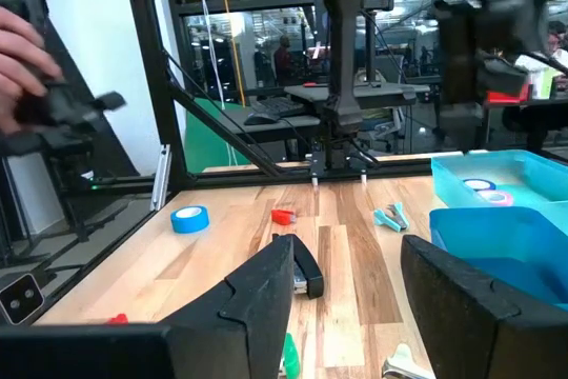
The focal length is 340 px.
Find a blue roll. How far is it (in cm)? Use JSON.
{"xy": [190, 216], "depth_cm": 56.2}
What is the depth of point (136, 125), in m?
2.89
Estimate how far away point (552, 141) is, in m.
3.43
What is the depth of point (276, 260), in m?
0.09
